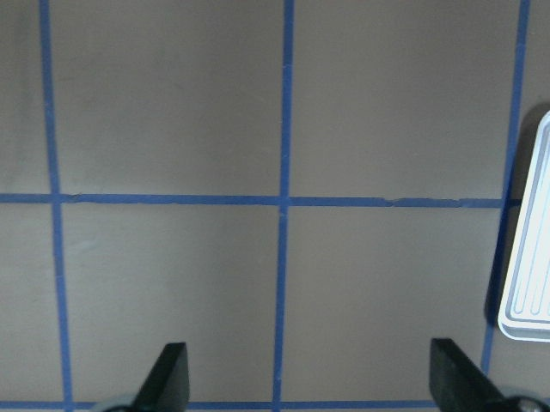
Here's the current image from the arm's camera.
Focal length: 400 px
(1) I need the actual distance from point x=461, y=222 to point x=155, y=311, not the on-screen one.
Solution: Around 348 millimeters.
(2) How far do you reckon point x=132, y=166 is from point x=371, y=244?
Solution: Around 266 millimeters.
(3) How far away from the viewer does point x=194, y=172 sit?
Solution: Around 416 millimeters.
(4) What is the Euclidean distance between point x=239, y=28 and point x=194, y=172?
Solution: Around 150 millimeters.
(5) What's the z-distance of point x=155, y=311 from the camera?
Solution: Around 442 millimeters.
